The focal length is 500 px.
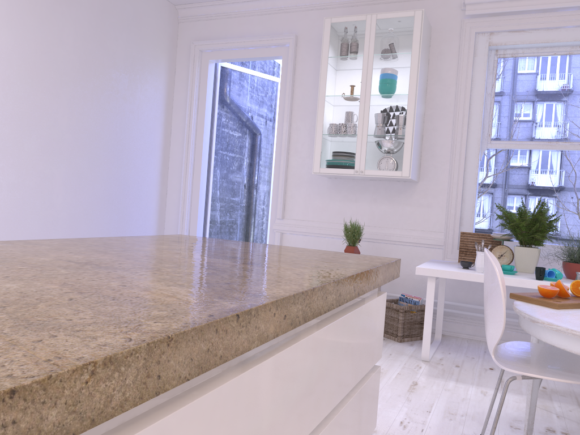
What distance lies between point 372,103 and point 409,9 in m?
0.99

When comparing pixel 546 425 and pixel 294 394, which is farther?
pixel 546 425

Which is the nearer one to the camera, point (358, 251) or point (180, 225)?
point (358, 251)

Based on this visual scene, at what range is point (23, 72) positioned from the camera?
3.67 m

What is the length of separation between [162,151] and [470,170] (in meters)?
3.00

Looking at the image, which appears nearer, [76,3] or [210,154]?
[76,3]

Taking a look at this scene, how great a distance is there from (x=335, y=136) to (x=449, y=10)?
1.42 m

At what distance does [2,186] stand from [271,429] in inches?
144

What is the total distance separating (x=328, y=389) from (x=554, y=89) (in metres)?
4.02

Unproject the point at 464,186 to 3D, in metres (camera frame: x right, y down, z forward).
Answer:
(1.44, -0.26, 4.15)

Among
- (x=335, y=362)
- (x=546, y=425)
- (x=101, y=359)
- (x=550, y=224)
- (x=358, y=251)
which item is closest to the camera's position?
(x=101, y=359)

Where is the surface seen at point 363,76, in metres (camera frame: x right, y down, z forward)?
(0.59, -1.14, 4.05)

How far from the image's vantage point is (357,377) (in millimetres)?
927

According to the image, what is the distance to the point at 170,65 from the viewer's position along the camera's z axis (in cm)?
520

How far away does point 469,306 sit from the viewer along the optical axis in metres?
4.02

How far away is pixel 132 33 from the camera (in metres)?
4.66

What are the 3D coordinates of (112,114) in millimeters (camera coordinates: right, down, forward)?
(-1593, -922, 4506)

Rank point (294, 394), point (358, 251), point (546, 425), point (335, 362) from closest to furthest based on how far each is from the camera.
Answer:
point (294, 394)
point (335, 362)
point (546, 425)
point (358, 251)

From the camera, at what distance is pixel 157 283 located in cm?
62

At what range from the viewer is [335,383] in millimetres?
806

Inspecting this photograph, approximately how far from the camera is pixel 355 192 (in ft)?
14.7

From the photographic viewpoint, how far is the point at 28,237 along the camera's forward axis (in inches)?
150

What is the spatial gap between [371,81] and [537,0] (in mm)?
1375
